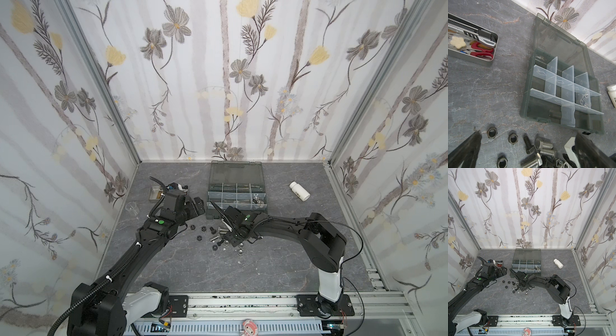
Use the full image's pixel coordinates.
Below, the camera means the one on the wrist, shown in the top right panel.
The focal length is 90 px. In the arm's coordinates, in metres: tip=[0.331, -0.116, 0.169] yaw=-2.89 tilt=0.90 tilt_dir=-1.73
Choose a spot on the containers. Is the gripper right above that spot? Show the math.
Containers: at (550, 85)
Where the gripper would land: (497, 125)
Offset right in the image ≈ 0.140 m
Offset up in the image ≈ 0.102 m
Image right, in the arm's axes = (cos(yaw), sin(yaw)) = (cos(-2.89), sin(-2.89)) = (-0.969, -0.249)
Image up, in the arm's axes = (-sin(yaw), cos(yaw)) = (0.249, -0.969)
Move = offset right * image right + offset up * image up = 0.140 * (-0.969, -0.249) + 0.102 * (0.249, -0.969) = (-0.110, -0.134) m
New position = tip + move = (0.331, -0.116) + (-0.110, -0.134) = (0.221, -0.250) m
Length of the move = sqrt((-0.110)^2 + (-0.134)^2) = 0.173 m
Lined up (within 0.02 m)? 0.173 >= 0.02, so no
